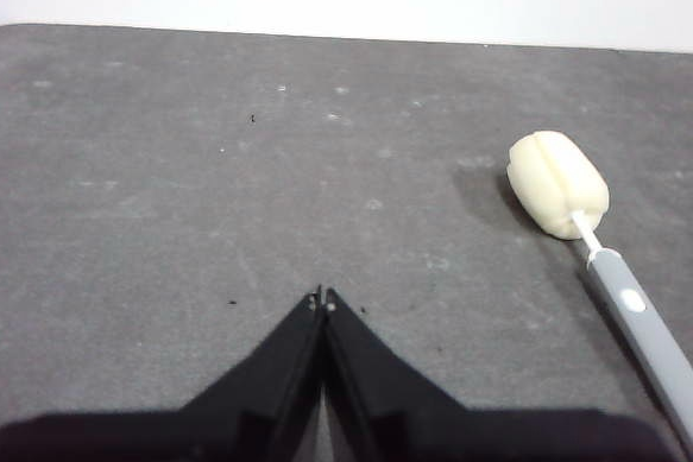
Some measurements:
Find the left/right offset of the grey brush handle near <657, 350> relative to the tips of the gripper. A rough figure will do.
Right 16 cm.
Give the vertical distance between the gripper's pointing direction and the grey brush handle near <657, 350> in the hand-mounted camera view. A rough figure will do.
Down 9 cm.
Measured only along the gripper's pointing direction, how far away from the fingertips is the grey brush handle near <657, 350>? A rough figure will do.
10 cm.
